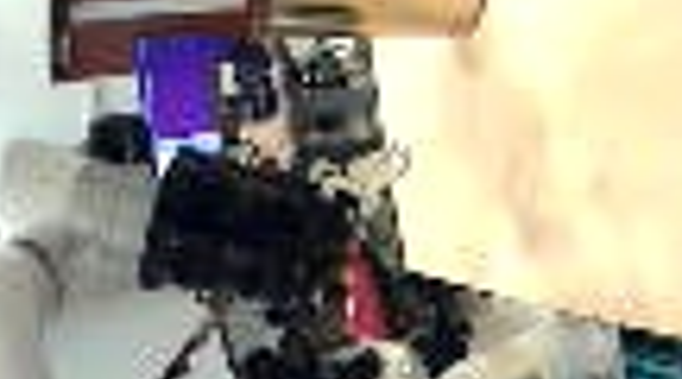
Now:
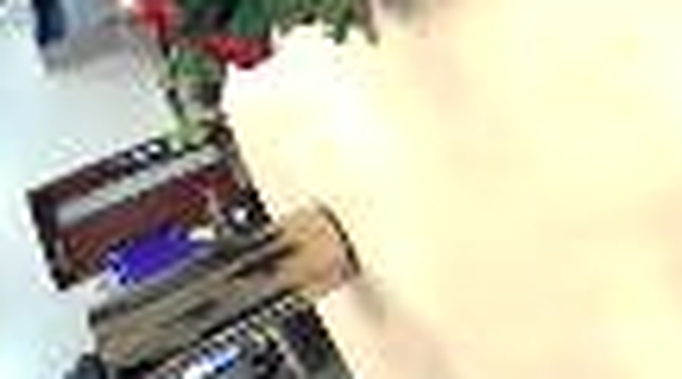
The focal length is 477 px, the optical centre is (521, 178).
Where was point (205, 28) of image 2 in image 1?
out of view
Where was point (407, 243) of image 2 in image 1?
out of view
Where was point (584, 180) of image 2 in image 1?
out of view
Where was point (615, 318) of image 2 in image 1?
out of view
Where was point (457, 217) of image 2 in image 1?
out of view
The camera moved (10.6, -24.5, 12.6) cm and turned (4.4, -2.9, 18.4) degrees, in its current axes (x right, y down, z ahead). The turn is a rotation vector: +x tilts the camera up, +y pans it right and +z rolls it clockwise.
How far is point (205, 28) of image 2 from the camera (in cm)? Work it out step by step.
Same point in image 1: out of view, so can't triangulate
Depth ≈ 23.7 cm
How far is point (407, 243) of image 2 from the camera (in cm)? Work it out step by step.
Same point in image 1: out of view, so can't triangulate
Depth ≈ 39.5 cm
